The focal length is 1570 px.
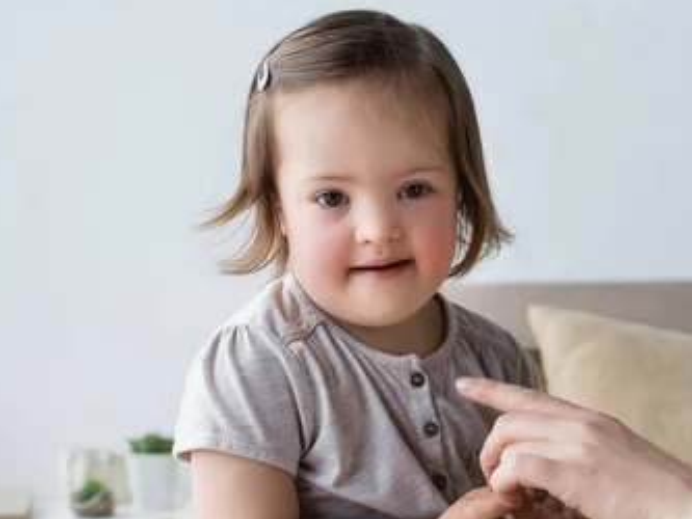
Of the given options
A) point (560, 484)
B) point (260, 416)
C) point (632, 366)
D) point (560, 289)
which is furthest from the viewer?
point (560, 289)

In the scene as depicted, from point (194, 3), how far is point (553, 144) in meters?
0.73

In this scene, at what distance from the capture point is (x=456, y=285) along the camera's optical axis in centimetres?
273

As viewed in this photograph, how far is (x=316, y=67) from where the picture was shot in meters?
1.35

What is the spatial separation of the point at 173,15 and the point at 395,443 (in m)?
1.84

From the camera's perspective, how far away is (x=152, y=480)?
9.03 ft

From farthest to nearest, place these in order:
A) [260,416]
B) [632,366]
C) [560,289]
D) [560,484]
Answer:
[560,289] → [632,366] → [260,416] → [560,484]

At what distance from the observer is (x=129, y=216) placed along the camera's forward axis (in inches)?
119

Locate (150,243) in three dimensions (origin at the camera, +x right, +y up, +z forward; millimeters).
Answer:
(-375, 30, 3025)

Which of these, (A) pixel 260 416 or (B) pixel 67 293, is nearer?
(A) pixel 260 416

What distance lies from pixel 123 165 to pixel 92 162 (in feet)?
0.20

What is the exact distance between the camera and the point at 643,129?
2.96 metres

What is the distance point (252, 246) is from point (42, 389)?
5.48 feet

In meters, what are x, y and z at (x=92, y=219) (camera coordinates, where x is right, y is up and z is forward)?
(-0.49, 0.08, 3.03)

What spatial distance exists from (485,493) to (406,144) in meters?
0.31

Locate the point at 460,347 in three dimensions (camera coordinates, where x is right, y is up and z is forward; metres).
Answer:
(0.10, -0.08, 1.43)

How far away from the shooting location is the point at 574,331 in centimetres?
244

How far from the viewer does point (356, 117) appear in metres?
1.32

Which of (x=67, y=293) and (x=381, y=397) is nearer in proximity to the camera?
(x=381, y=397)

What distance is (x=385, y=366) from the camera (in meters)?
1.36

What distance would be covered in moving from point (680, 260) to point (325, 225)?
69.6 inches

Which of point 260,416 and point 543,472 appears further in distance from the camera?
point 260,416

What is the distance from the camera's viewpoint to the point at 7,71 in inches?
119
